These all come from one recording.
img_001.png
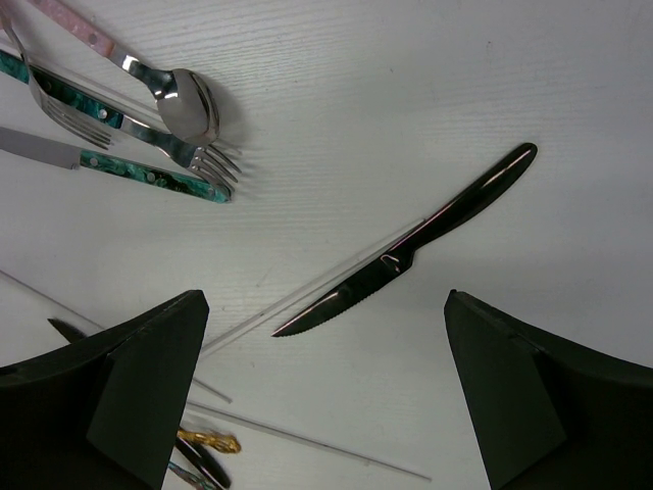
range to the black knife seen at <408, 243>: 10.4 inches
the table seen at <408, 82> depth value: 9.5 inches
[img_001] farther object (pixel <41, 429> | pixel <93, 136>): Pixel <93, 136>
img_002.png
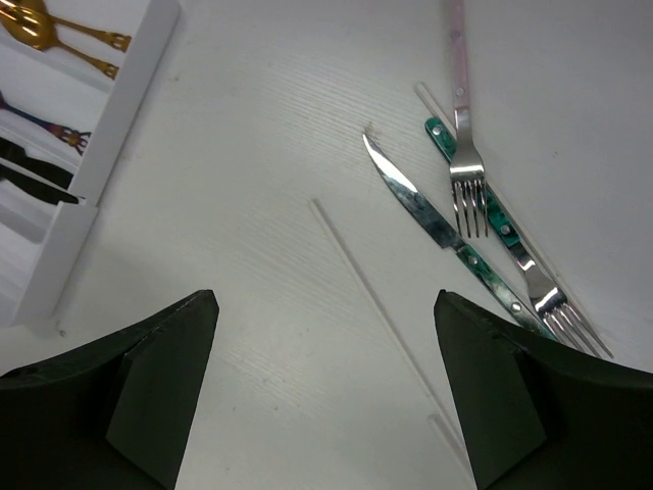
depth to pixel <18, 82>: 16.3 inches
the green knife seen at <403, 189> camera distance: 12.7 inches
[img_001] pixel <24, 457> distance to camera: 2.5 inches
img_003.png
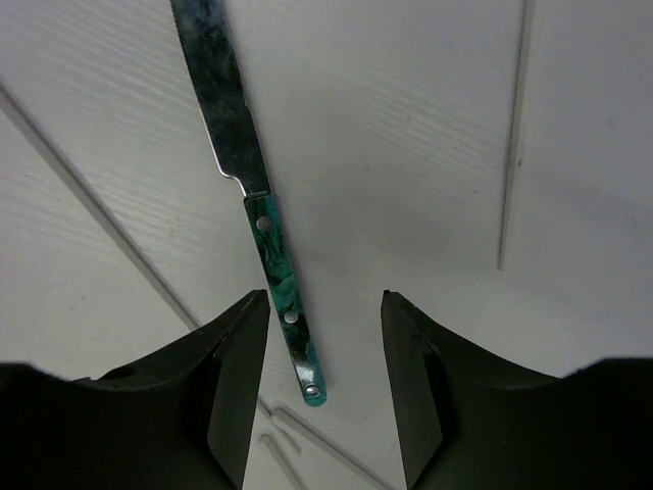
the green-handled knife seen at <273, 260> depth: 6.7 inches
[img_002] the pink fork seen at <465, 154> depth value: 12.0 inches
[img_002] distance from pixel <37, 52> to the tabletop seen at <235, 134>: 9.5 inches
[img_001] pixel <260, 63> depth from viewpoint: 10.0 inches
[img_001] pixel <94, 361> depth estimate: 3.2 inches
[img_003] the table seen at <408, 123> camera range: 6.1 inches
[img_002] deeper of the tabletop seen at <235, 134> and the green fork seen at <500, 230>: The tabletop
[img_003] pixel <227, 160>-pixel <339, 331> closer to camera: Pixel <227, 160>
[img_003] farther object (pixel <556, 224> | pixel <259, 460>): Pixel <259, 460>
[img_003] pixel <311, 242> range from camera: 6.8 inches
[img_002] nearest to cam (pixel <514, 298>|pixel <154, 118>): Pixel <514, 298>
